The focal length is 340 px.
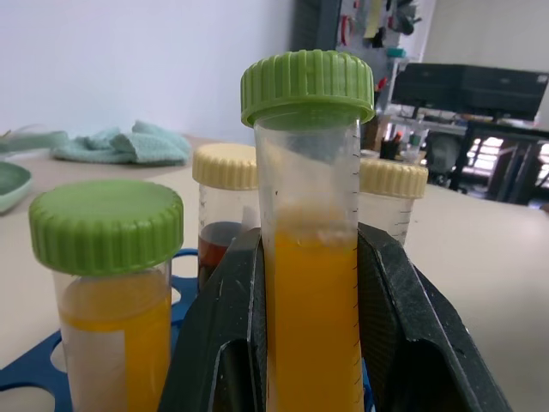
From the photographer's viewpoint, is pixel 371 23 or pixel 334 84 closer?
pixel 334 84

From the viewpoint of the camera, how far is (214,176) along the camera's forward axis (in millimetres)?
133

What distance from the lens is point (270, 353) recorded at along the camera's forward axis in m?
0.081

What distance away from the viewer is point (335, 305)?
78 mm

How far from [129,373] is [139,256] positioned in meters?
0.038

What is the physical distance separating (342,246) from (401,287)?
18 millimetres

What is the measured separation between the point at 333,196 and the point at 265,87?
2.9 cm

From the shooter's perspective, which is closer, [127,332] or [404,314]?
[404,314]

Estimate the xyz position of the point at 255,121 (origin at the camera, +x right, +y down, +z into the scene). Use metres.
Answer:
(-0.005, -0.021, 0.083)

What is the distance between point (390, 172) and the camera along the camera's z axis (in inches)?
5.11

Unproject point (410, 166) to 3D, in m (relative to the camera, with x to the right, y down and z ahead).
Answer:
(0.053, -0.016, 0.132)

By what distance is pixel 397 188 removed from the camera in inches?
5.11

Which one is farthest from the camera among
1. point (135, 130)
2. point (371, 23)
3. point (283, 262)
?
point (371, 23)

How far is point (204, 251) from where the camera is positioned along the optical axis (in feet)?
0.491

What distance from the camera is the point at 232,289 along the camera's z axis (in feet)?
0.223

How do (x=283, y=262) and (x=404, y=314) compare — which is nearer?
(x=404, y=314)

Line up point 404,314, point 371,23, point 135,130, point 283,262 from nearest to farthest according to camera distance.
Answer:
point 404,314, point 283,262, point 135,130, point 371,23

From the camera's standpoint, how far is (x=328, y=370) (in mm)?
80

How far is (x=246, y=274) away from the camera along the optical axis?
0.235 feet

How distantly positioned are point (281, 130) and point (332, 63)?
18 millimetres

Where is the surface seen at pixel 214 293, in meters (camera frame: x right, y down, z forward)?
(-0.012, 0.017, 0.068)

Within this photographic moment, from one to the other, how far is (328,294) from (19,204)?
1.240 ft
